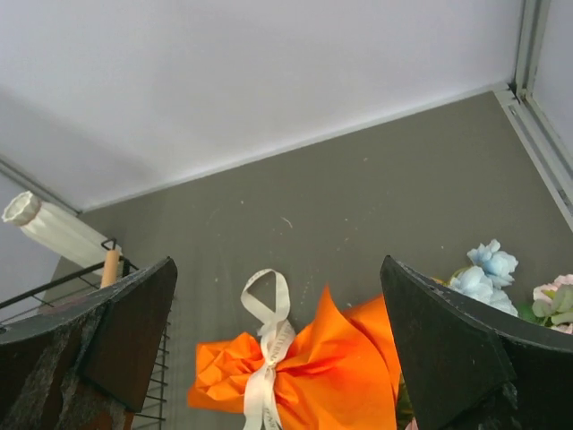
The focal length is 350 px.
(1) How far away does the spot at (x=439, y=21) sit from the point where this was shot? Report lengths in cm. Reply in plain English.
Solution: Seen from the camera, the spot at (x=439, y=21) lies at a depth of 62cm.
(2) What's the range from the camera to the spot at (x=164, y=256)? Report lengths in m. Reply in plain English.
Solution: The distance from the camera to the spot at (x=164, y=256) is 0.79m.
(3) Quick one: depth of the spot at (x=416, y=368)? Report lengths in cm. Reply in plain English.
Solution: Seen from the camera, the spot at (x=416, y=368) lies at a depth of 11cm.
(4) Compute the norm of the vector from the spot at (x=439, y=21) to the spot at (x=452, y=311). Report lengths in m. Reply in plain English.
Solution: The vector from the spot at (x=439, y=21) to the spot at (x=452, y=311) has a length of 0.69m.
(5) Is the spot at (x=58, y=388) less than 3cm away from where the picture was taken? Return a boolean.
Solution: false
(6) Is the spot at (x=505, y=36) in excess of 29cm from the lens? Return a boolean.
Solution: true
